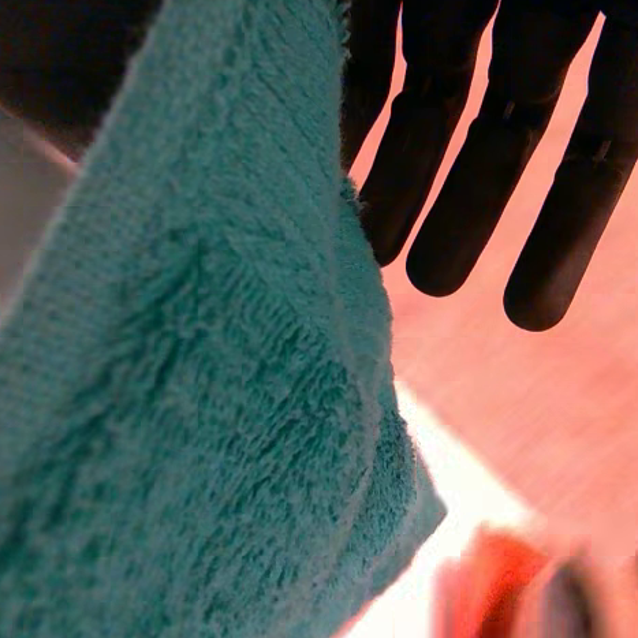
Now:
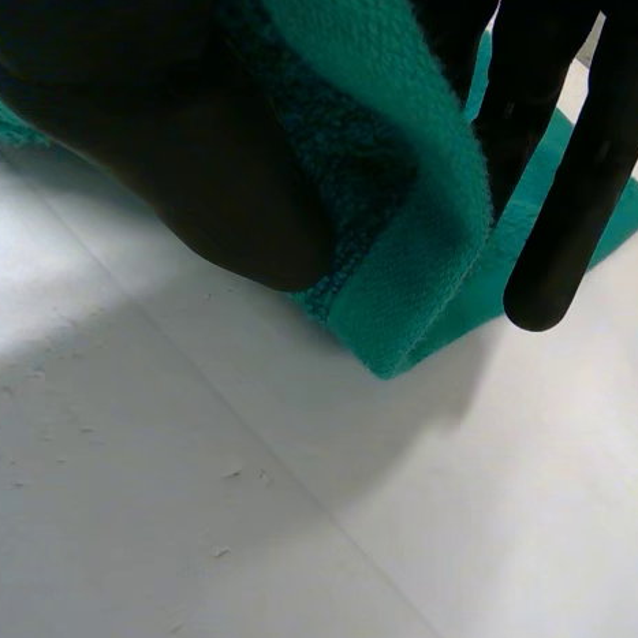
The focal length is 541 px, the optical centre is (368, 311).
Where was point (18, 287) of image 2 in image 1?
out of view
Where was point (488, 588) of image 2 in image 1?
out of view
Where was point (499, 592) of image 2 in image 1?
out of view
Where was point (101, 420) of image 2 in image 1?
out of view
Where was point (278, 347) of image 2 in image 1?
out of view
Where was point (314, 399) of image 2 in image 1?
out of view
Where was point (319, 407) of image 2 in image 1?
out of view
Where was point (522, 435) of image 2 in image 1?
out of view
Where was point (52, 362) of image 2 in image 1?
out of view
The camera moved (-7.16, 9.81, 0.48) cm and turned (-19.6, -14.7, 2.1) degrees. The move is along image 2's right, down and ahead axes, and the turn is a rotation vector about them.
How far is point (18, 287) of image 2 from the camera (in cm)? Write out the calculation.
Match in image 1: out of view, so can't triangulate
Depth by eye ≈ 11.6 cm
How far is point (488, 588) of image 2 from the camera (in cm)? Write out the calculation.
Match in image 1: out of view, so can't triangulate
Depth by eye ≈ 12.8 cm
